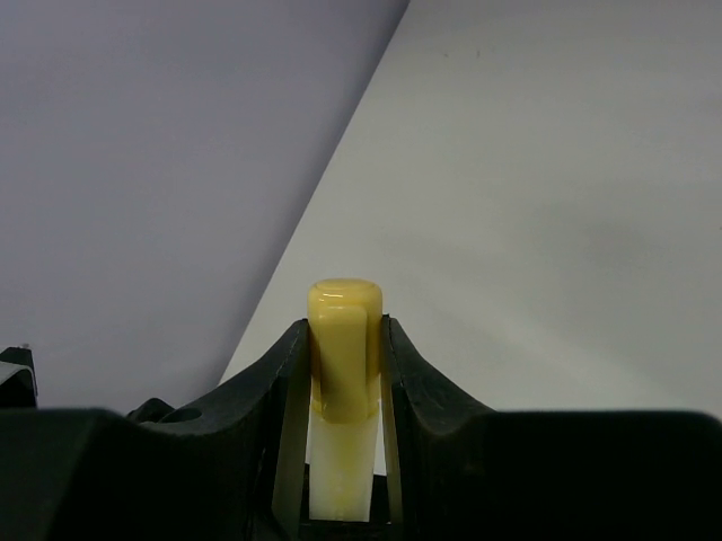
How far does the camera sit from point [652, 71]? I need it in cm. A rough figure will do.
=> 32
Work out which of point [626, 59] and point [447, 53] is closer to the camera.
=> point [626, 59]
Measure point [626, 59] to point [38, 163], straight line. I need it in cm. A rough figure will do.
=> 55
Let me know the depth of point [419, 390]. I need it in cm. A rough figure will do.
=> 9
